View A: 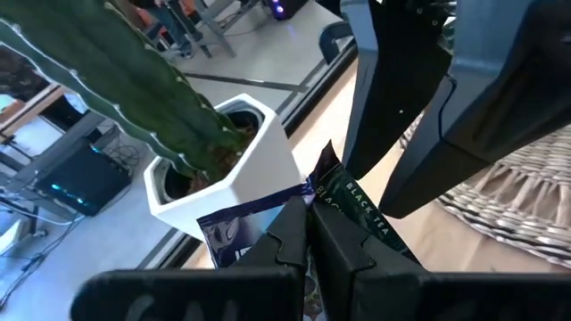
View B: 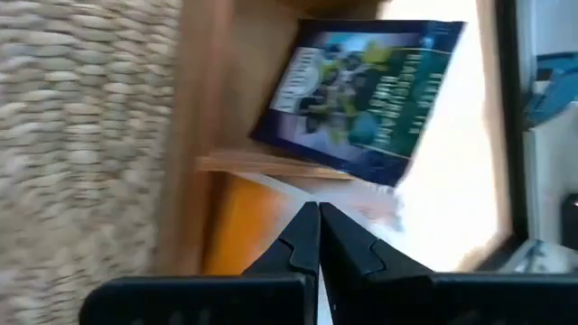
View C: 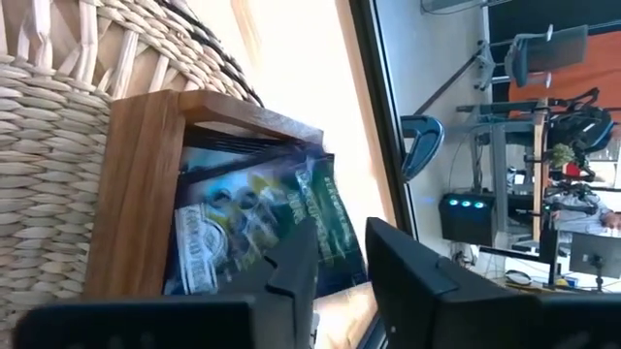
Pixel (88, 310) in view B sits 34 mm from the camera.
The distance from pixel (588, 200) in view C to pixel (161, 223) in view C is 4052 mm.
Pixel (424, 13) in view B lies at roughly 208 mm from the camera.
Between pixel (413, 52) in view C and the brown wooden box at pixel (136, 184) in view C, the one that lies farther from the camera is pixel (413, 52) in view C.
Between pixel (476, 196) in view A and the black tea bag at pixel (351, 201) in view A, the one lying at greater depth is pixel (476, 196) in view A.
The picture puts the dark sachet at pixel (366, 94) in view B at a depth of 113 mm.
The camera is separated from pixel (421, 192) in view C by 2933 mm.
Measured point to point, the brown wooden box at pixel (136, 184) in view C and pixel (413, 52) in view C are 2807 mm apart.
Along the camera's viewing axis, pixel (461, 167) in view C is 3568 mm out.
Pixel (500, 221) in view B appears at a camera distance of 311 mm.
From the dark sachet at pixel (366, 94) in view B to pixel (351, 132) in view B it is 16 mm.
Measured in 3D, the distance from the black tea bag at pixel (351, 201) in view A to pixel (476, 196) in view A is 205 mm.
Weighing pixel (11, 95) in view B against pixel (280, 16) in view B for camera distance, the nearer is pixel (11, 95) in view B.
